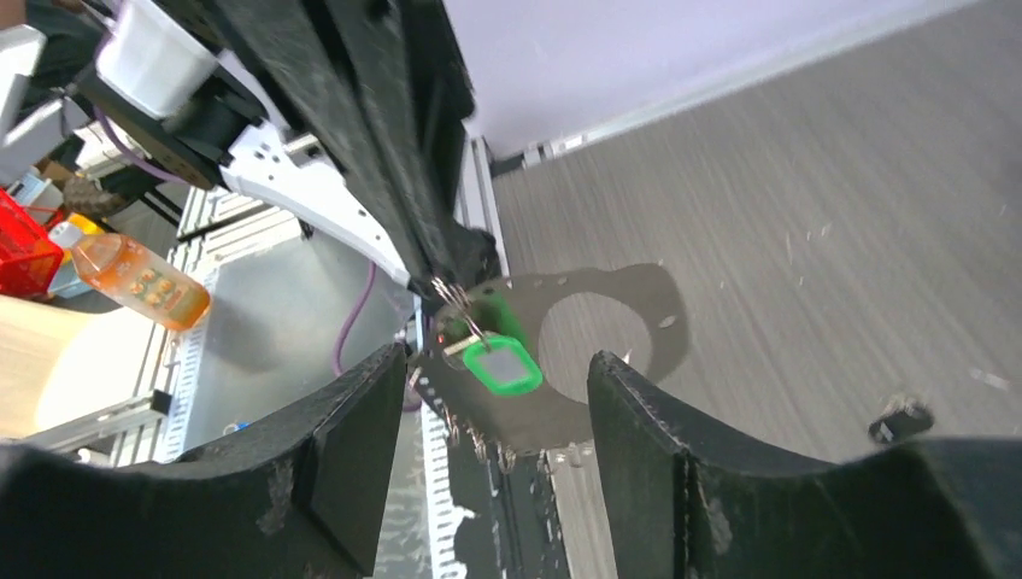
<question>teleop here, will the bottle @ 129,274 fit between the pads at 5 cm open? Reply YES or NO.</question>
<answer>NO.</answer>
